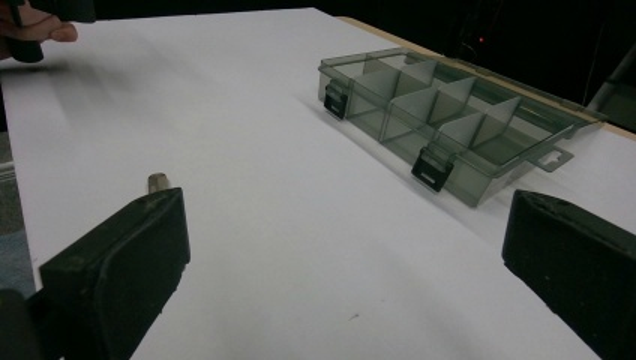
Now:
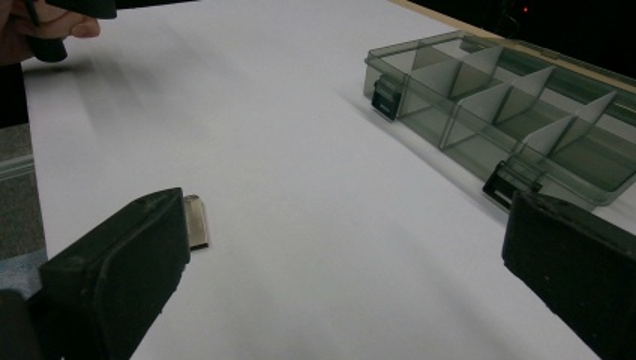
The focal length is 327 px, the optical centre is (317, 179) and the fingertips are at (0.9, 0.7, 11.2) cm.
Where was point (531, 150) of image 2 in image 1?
[448, 138]
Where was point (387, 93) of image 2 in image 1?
[336, 95]
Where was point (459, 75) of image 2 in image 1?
[399, 83]
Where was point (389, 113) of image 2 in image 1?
[338, 113]
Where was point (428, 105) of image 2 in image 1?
[373, 108]
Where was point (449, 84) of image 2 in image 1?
[391, 90]
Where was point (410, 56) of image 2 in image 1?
[359, 67]
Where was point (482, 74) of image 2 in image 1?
[419, 82]
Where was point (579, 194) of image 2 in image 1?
[481, 170]
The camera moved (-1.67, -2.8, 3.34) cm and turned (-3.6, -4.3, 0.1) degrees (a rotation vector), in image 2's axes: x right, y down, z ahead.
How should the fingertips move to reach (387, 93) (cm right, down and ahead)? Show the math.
In image 1: (336, 95)
Lens distortion: small
Without the rotation = (336, 95) rotated by (3.6, 4.3, -0.1) degrees = (361, 72)
Disparity in x = 361 - 387 = -26 px
Pixels from centre = 361 - 317 = 44 px
Depth = (focal length * move right - pixels from centre * move ahead) / disparity = (327 * (-1.67) - 44 * 3.34) / (-26) = (-546.09 - 146.96) / (-26) = -693.05 / (-26) = 26.7 cm
Right of the camera = (x - centre x) * depth / focal length = (387 - 317) * 26.7 / 327 = 5.7 cm
Down from the camera = (y - centre y) * depth / focal length = (93 - 179) * 26.7 / 327 = -7.0 cm
From the fingertips = (right, down, depth) - fingertips = (5.7, -7.0, 26.7) - (0.9, 0.7, 11.2) = (4.8, -7.7, 15.5) cm
Between the fingers? no
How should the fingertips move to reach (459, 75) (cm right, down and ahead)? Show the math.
In image 1: (399, 83)
Lens distortion: small
Without the rotation = (399, 83) rotated by (3.6, 4.3, -0.1) degrees = (427, 58)
Disparity in x = 427 - 459 = -32 px
Pixels from centre = 427 - 317 = 110 px
Depth = (focal length * move right - pixels from centre * move ahead) / disparity = (327 * (-1.67) - 110 * 3.34) / (-32) = (-546.09 - 367.4) / (-32) = -913.49 / (-32) = 28.5 cm
Right of the camera = (x - centre x) * depth / focal length = (459 - 317) * 28.5 / 327 = 12.4 cm
Down from the camera = (y - centre y) * depth / focal length = (75 - 179) * 28.5 / 327 = -9.1 cm
From the fingertips = (right, down, depth) - fingertips = (12.4, -9.1, 28.5) - (0.9, 0.7, 11.2) = (11.5, -9.8, 17.3) cm
Between the fingers? no
